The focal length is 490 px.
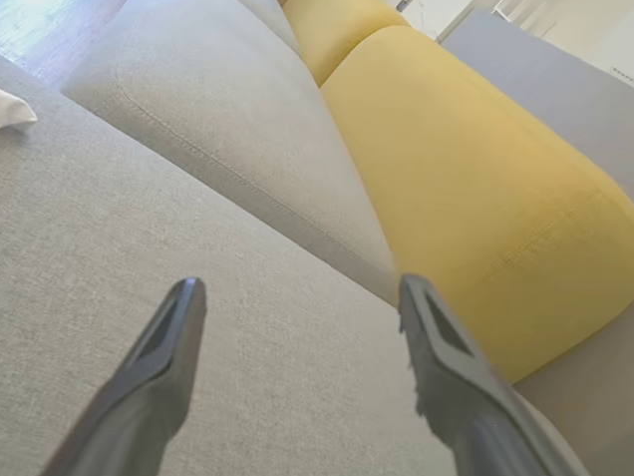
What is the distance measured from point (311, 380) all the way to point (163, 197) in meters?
0.185

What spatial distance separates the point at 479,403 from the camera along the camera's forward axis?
73mm

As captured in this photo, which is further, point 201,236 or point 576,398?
point 576,398

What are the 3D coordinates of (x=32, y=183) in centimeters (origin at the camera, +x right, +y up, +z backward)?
(-17.2, 3.3, -28.8)

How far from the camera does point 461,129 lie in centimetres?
99.8

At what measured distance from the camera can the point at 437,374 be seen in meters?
0.080

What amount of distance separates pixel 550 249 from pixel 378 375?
468 millimetres

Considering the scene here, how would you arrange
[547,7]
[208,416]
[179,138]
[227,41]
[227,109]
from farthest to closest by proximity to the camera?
[547,7], [227,41], [227,109], [179,138], [208,416]

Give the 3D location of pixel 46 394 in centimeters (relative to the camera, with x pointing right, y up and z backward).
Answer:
(-11.8, -6.8, -20.5)

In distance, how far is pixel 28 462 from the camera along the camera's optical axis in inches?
7.17

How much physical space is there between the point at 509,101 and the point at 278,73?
0.507 meters

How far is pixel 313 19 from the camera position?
6.920ft

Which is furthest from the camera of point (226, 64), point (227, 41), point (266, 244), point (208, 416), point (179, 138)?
point (227, 41)

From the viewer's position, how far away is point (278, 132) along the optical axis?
79.1 cm

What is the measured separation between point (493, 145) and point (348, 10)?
1179mm

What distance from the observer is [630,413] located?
2.647 feet

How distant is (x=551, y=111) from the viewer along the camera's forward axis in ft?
4.172

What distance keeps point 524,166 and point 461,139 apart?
17.8cm

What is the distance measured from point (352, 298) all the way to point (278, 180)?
0.254 metres

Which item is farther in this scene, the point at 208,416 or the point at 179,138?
the point at 179,138

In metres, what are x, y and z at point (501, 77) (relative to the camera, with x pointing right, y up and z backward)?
(0.564, 0.490, -1.509)

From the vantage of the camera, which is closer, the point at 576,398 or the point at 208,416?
the point at 208,416

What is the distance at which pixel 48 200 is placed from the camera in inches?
11.25
